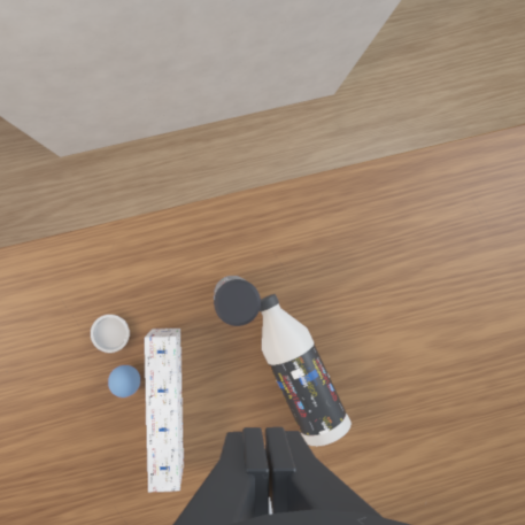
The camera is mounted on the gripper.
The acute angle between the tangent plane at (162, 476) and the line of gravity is 90°.
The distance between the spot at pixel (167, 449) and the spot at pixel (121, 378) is 0.109 m.
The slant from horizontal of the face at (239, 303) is 0°.
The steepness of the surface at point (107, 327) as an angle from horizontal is 0°.
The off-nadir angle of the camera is 7°.
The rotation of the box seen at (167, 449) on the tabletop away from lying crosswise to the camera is 89°.
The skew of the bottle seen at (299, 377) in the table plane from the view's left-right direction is 65°.
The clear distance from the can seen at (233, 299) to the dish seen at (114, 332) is 0.128 m.
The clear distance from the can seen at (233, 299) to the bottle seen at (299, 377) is 0.005 m.
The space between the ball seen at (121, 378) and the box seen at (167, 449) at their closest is 0.015 m.
